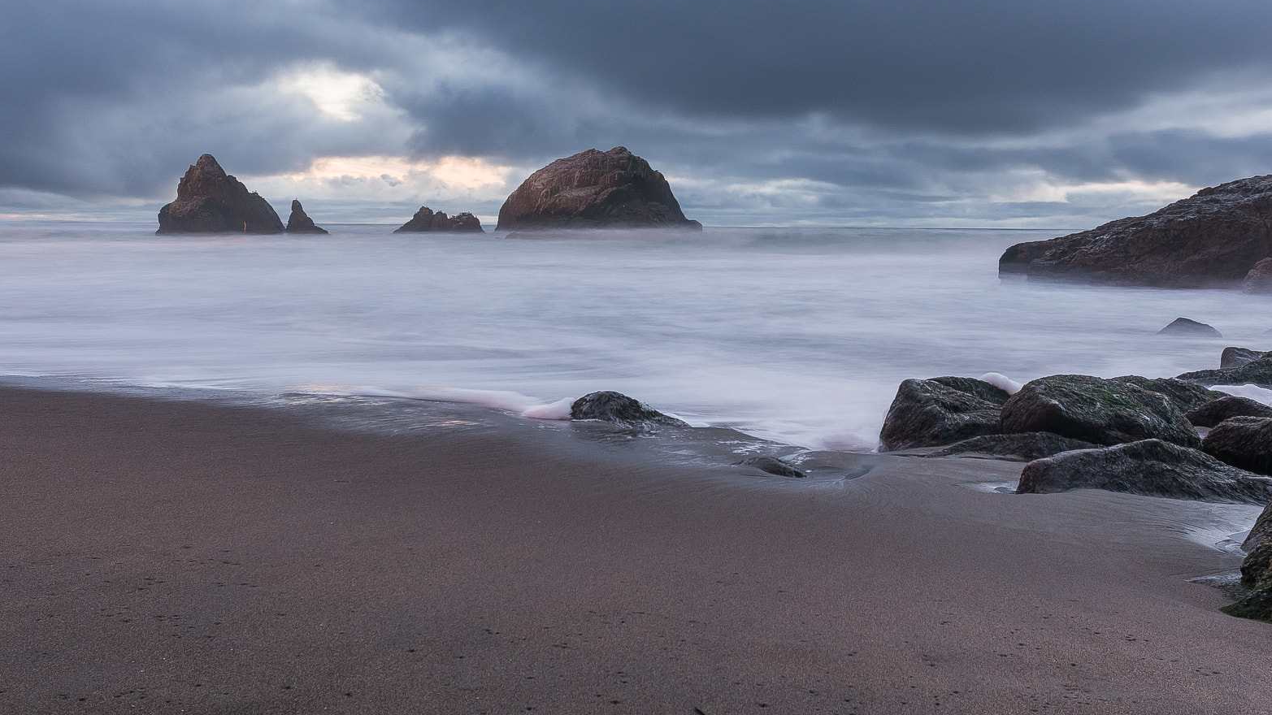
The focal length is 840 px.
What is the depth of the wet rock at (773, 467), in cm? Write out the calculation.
Opposite edges: (744, 459), (805, 475)
True span ≈ 32.4 cm
Span in the image = √((805 − 744)² + (475 − 459)²) = 63 px
Distance from the camera = focal length × true span / span in the image = 840 × 32.4 / 63 = 432.0 cm
